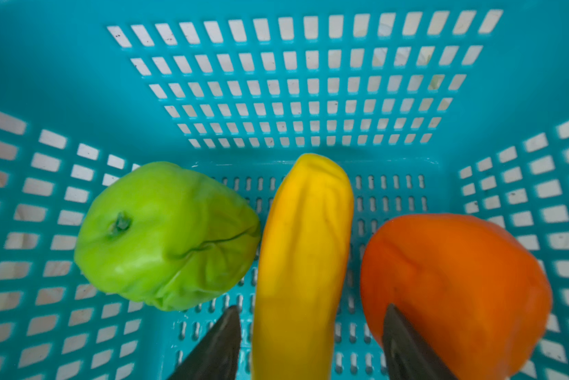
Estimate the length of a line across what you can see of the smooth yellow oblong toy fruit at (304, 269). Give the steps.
Real size ≈ 4.2 cm
Edge pixels: (259, 263), (344, 276)
Size in pixels = √((344 - 259)² + (276 - 263)²) = 86 px
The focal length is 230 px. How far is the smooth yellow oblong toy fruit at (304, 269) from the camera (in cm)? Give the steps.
Distance from the camera = focal length · real size / size in pixels = 230 · 4.2 / 86 = 11.2 cm
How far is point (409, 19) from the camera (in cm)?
9.8
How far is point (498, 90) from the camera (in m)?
0.117
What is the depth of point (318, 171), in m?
0.122
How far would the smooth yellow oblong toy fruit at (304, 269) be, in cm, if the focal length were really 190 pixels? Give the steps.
Distance from the camera = focal length · real size / size in pixels = 190 · 4.2 / 86 = 9.3 cm
